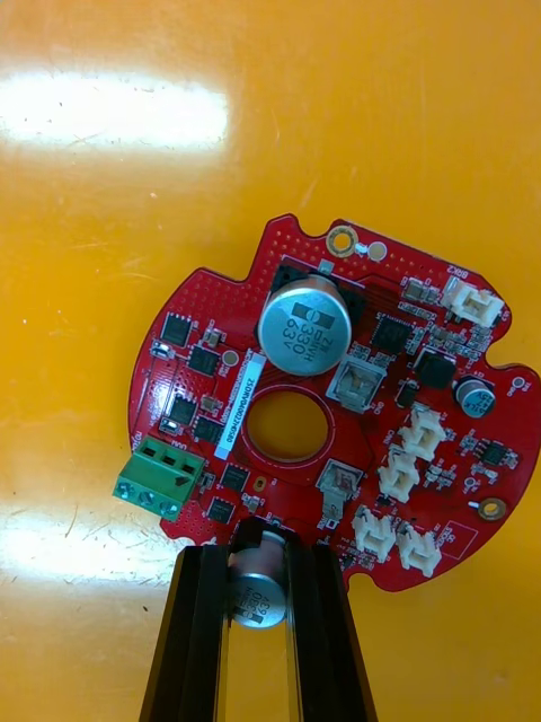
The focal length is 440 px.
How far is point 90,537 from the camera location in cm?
11.4

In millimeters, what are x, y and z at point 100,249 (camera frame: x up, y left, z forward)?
(22, 36, 99)

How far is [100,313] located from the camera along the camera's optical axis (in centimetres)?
10.2

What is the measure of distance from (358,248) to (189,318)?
0.130 ft

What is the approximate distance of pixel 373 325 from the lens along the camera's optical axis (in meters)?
0.097

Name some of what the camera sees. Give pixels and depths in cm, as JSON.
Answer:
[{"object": "round red circuit board", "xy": [339, 417], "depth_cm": 10.3}]

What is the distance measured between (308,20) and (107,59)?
0.139 ft

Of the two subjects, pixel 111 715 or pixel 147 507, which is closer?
pixel 147 507

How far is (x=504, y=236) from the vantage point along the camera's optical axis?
0.101m

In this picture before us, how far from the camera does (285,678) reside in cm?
12.5

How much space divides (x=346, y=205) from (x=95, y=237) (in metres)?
0.056

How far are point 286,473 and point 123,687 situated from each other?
0.083 m

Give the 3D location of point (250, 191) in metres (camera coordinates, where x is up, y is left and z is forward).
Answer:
(0.035, 0.002, 0.097)

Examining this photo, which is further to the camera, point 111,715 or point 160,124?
point 111,715

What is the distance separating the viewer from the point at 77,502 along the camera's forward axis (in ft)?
0.368

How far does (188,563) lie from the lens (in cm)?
9.4

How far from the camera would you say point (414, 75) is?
0.306 feet
